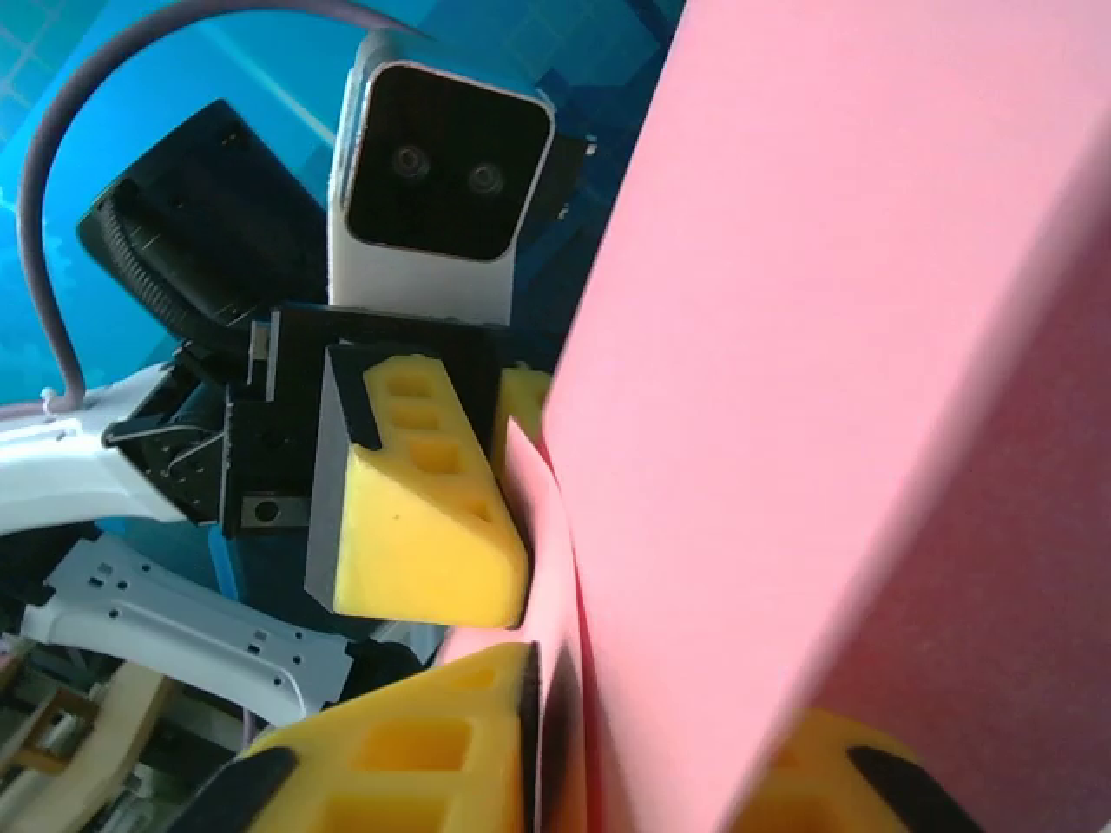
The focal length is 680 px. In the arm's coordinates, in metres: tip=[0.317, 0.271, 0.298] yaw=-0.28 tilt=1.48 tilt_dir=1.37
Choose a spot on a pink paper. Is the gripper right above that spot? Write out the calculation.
Pink paper: pixel (549, 625)
Spot straight below the gripper: (568, 675)
Offset right in the image ~ -0.004 m
Offset up in the image ~ 0.010 m
Image right, in the arm's axes = (cos(yaw), sin(yaw)) = (cos(-0.28), sin(-0.28)) = (0.961, -0.276)
Image up, in the arm's axes = (-sin(yaw), cos(yaw)) = (0.276, 0.961)
Move = offset right * image right + offset up * image up = -0.004 * (0.961, -0.276) + 0.010 * (0.276, 0.961) = (-0.001, 0.011) m
Target = tip + move = (0.317, 0.271) + (-0.001, 0.011) = (0.316, 0.282) m
Distance to move = sqrt((-0.001)**2 + 0.011**2) = 0.011 m
Lined up (within 0.02 m)? 0.011 < 0.02, so yes
